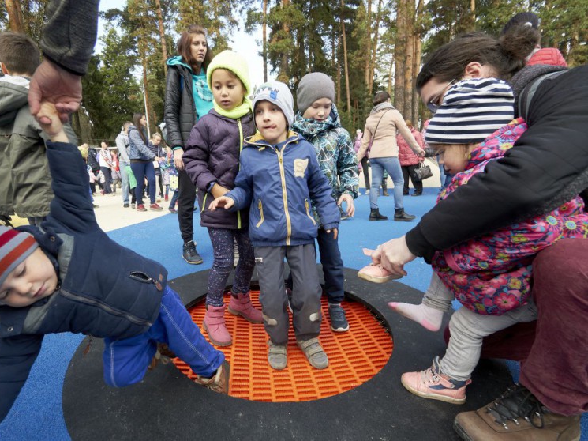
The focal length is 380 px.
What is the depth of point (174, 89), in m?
1.885
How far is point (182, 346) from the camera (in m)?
1.033
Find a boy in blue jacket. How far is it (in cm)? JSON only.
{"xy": [282, 222], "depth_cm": 119.3}
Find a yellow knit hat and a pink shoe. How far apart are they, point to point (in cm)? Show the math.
Yellow knit hat: pixel (231, 66), depth ~ 134.2 cm
Pink shoe: pixel (436, 385), depth ~ 97.2 cm
Offset in the image plane ~ 110.6 cm
Depth offset = 134.2 - 97.2 = 37.0 cm
Total distance = sqrt(offset in the image plane**2 + depth offset**2) = sqrt(110.6**2 + 37.0**2) = 116.6 cm
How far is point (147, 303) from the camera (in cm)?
94.9
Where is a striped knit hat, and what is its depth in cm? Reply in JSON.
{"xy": [471, 111], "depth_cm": 85.5}
